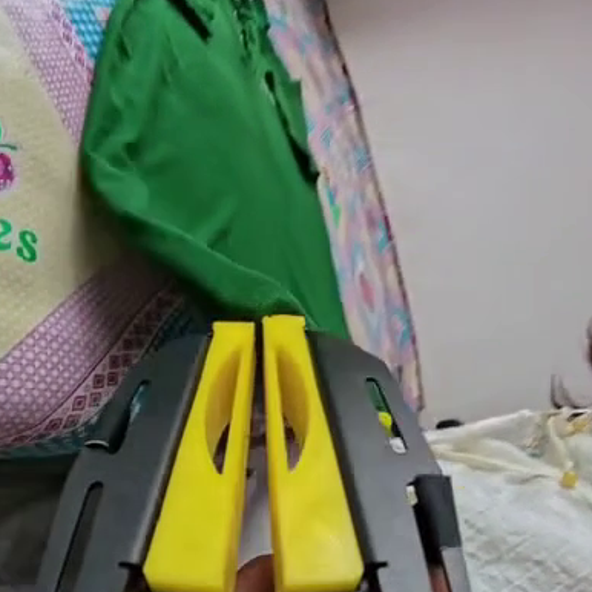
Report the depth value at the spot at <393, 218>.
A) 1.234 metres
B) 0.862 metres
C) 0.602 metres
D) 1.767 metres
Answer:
D
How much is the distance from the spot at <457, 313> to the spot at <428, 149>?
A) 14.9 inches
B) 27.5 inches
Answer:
B
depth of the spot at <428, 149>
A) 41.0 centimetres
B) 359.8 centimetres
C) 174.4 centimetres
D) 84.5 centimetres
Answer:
C
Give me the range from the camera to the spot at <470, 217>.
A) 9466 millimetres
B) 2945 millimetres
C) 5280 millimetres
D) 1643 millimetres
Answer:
D
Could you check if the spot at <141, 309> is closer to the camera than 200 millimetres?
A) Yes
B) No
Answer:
B
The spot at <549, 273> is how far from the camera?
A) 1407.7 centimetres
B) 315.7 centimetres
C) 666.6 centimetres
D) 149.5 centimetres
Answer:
D
